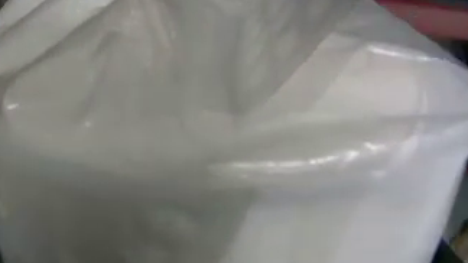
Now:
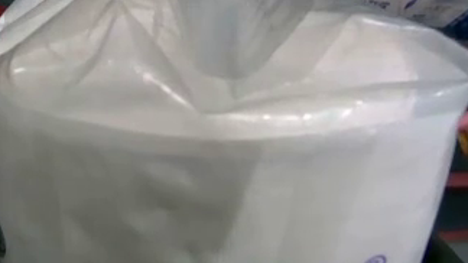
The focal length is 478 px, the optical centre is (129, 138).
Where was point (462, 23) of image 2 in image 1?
out of view
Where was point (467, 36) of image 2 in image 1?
out of view
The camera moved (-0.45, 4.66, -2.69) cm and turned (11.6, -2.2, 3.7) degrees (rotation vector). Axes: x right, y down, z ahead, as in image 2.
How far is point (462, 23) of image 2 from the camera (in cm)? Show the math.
In image 1: out of view, so can't triangulate
Depth by eye ≈ 56.8 cm
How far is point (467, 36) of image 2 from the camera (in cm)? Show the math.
In image 1: out of view, so can't triangulate
Depth by eye ≈ 58.3 cm
